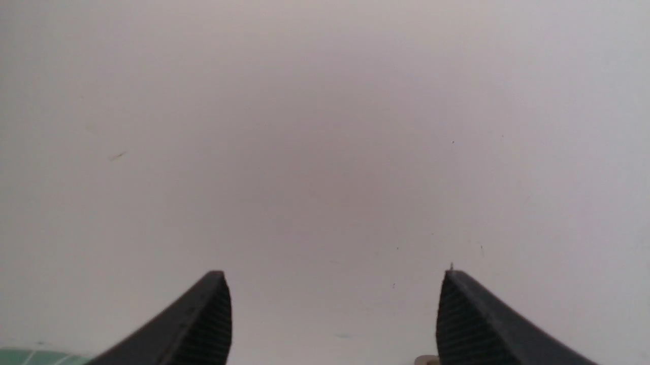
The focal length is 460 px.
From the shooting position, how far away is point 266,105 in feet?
1.813

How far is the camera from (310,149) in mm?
560

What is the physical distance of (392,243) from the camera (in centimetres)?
58.1

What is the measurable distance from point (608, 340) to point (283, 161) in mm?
469

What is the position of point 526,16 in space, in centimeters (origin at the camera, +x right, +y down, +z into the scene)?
(23.8, -20.5, 54.7)

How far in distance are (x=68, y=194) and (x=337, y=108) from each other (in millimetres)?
341

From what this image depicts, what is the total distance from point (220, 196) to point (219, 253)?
7.1 cm

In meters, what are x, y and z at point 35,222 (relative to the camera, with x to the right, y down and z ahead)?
(-0.351, 0.042, 0.556)

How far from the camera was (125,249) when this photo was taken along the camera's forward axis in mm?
559

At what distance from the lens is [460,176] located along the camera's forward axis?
0.574 metres

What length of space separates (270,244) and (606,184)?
1.382ft

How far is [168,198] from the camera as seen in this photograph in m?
0.558

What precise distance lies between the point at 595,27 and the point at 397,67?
0.240 meters

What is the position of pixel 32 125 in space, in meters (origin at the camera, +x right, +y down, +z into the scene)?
(-0.352, -0.075, 0.551)

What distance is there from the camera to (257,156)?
55.8cm

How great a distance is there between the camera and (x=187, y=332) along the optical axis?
86 millimetres

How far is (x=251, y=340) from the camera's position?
58.6 centimetres

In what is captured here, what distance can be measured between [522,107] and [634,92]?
133mm
